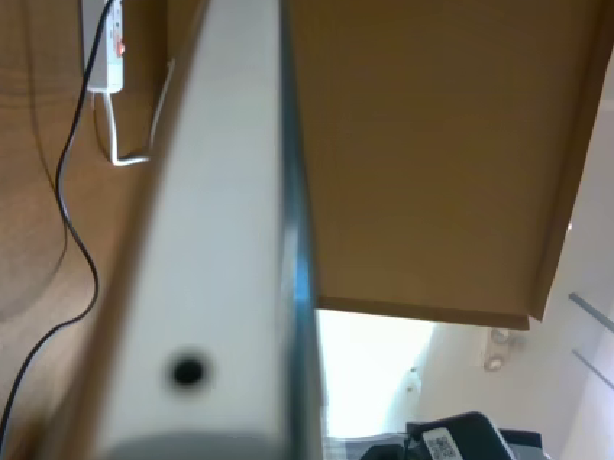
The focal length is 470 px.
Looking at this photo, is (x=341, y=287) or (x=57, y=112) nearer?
(x=57, y=112)

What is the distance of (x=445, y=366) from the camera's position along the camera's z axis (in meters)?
3.237

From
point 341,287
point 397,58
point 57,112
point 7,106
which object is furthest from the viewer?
point 341,287

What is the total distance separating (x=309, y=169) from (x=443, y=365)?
2717 millimetres

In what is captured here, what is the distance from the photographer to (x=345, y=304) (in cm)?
96.0

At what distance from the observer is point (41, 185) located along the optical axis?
0.388 m

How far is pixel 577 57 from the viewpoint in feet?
2.756

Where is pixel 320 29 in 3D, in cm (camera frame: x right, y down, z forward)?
(2.1, -34.1, 80.7)

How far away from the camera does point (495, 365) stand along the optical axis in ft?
10.630

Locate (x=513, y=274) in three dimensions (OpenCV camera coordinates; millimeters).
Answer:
(397, 86, 955)

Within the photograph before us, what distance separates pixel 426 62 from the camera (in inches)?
32.75

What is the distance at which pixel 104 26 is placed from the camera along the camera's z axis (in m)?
0.456

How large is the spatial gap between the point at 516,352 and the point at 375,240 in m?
2.700

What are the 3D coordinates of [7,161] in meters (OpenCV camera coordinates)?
(-0.227, -0.052, 0.334)

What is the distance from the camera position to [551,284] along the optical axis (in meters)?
0.966

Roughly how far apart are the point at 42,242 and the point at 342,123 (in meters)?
0.584

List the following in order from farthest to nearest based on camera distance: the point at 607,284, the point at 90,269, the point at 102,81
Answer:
the point at 607,284 → the point at 90,269 → the point at 102,81

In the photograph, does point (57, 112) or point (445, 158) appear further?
point (445, 158)

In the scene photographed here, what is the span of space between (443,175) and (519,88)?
189 mm

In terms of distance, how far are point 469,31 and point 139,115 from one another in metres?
0.561

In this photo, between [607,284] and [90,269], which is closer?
[90,269]

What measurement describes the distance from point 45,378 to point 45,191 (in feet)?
0.572

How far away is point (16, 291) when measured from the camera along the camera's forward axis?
1.168ft
